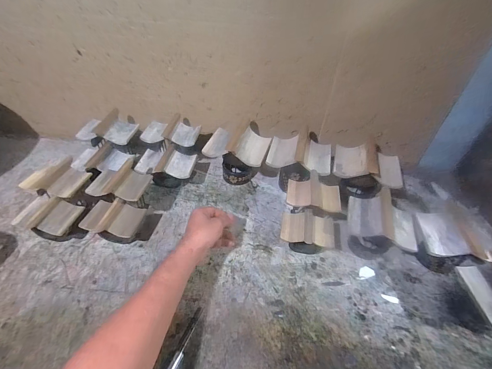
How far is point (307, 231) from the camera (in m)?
0.505
